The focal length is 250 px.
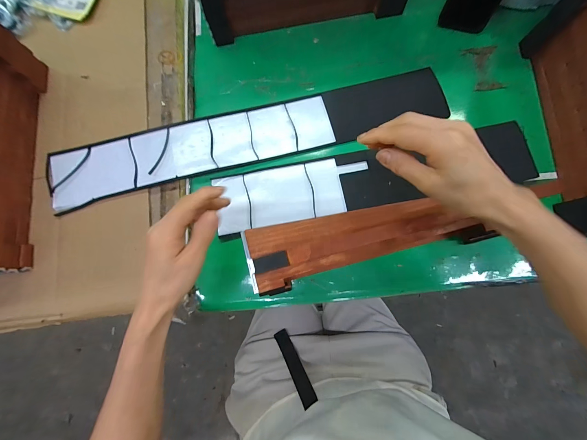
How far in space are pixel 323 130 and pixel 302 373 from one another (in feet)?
1.293

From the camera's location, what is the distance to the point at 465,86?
43.1 centimetres

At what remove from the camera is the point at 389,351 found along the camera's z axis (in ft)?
1.440

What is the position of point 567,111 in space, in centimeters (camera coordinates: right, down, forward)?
(41.3, -16.4, 38.5)

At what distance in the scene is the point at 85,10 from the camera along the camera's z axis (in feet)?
1.505

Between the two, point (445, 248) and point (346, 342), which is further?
point (346, 342)

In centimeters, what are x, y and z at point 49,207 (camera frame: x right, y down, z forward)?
(-38.0, -2.0, 39.7)

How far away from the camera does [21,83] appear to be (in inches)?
15.94

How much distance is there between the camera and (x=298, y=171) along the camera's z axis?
0.405 m

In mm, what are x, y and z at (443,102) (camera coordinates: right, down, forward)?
(246, -193, 418)

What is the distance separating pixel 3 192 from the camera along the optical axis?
0.359 meters

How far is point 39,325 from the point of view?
369 mm

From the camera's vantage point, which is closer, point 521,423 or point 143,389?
point 143,389

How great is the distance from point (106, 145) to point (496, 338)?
1.296 metres

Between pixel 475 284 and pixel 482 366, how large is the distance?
863 mm

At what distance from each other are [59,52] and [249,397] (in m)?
0.689

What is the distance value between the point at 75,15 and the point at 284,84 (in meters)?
0.397

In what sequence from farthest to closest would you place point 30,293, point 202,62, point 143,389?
1. point 202,62
2. point 30,293
3. point 143,389

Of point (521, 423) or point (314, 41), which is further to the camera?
point (521, 423)

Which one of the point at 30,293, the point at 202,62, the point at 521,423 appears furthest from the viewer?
the point at 521,423

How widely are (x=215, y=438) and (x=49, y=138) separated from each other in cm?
105.2

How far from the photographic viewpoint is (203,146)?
0.409 m

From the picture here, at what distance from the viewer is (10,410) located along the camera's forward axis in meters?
0.948
